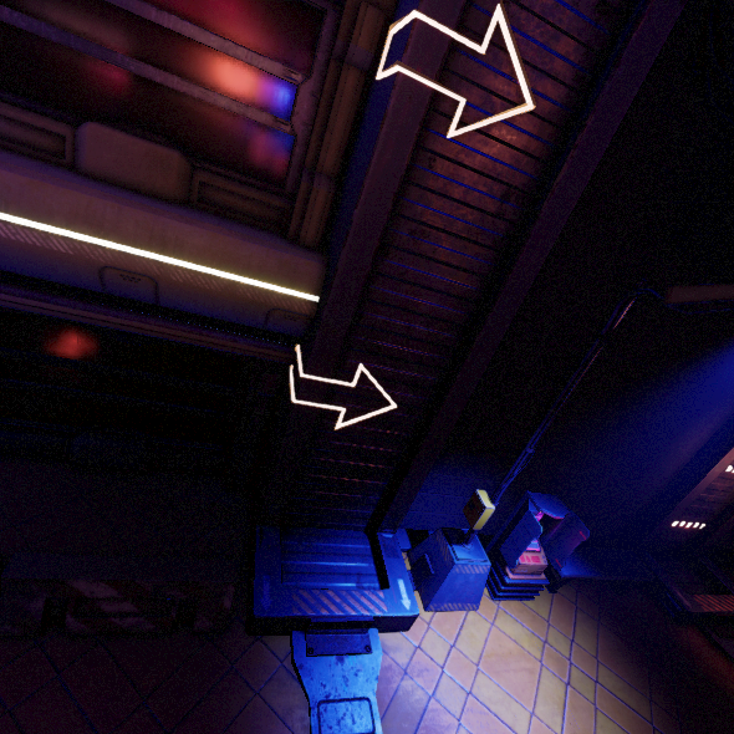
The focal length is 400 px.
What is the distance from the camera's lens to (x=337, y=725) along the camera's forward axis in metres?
4.77

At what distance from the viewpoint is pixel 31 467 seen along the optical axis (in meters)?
6.39

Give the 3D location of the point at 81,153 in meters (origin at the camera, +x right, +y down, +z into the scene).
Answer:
(-3.32, -2.47, 4.62)

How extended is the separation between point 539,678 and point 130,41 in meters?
10.3

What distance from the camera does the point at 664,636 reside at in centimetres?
790

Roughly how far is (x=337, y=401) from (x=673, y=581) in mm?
8846

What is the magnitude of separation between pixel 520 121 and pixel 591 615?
864 centimetres

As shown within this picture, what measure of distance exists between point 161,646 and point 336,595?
231cm

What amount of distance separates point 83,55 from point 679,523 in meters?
13.7

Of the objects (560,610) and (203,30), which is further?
(560,610)

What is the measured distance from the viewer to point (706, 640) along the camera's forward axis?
819cm

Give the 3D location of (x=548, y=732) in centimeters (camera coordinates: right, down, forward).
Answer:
(256, 517, 560)

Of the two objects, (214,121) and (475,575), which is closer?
(214,121)

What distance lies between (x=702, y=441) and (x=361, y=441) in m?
7.43

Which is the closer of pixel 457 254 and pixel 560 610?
pixel 457 254

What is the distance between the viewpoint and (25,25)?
4202 millimetres

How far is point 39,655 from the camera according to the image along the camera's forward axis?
14.6 ft

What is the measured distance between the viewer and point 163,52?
15.0 ft

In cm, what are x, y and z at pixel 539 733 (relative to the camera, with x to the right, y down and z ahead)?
(241, 514, 555)

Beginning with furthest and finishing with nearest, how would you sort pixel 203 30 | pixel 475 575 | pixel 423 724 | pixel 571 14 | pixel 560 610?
pixel 560 610
pixel 475 575
pixel 423 724
pixel 203 30
pixel 571 14

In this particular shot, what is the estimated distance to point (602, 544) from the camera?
9.62 metres

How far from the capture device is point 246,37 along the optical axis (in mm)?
4666

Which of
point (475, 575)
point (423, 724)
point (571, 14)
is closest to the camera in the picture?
point (571, 14)
